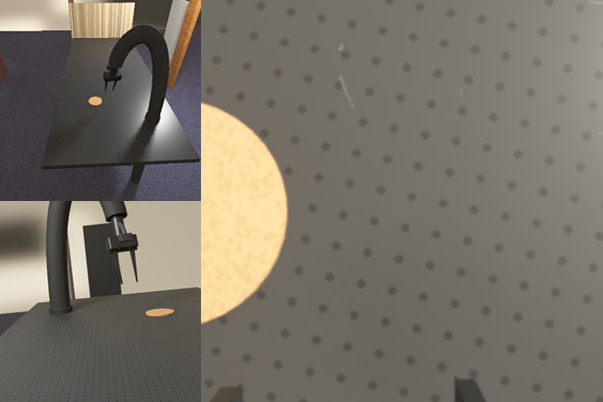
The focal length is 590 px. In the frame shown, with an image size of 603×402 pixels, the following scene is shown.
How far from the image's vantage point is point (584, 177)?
23.4 centimetres

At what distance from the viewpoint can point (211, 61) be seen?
238mm

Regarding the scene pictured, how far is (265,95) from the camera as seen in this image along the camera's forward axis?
0.24 m

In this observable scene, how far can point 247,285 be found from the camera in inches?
9.00

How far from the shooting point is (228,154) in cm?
23.1

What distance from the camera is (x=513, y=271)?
232 millimetres

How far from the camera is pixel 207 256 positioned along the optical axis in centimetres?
22.9
